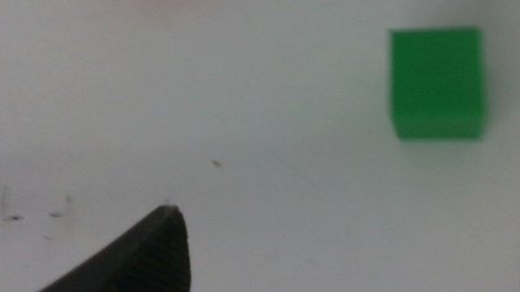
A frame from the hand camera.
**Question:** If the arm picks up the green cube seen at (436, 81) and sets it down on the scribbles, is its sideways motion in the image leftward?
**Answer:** yes

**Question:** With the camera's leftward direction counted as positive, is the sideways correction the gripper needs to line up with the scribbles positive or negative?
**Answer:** positive

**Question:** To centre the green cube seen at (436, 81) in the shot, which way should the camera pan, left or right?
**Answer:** right

